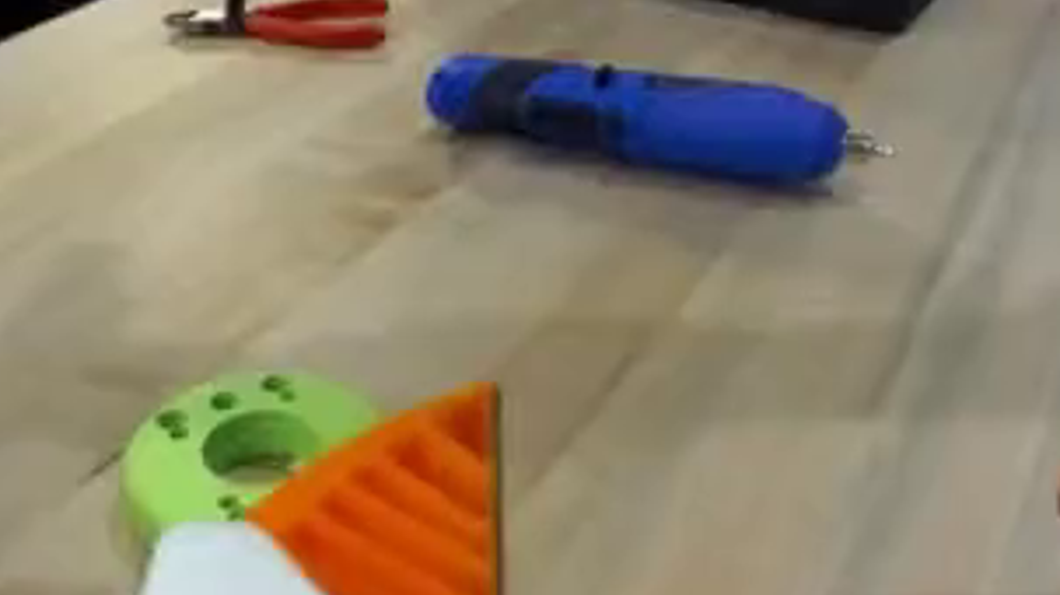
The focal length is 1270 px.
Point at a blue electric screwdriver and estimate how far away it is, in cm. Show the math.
Pixel: (750, 134)
Edges: (427, 98), (886, 148)
Size in pixels = √((886 − 427)² + (148 − 98)²) = 462 px
Physical size ≈ 23.4 cm
Distance = focal length × physical size ÷ size in pixels = 1270 × 23.4 ÷ 462 = 64.3 cm
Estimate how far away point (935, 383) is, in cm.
48.8
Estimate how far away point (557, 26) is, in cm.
78.3
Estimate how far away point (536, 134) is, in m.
0.638
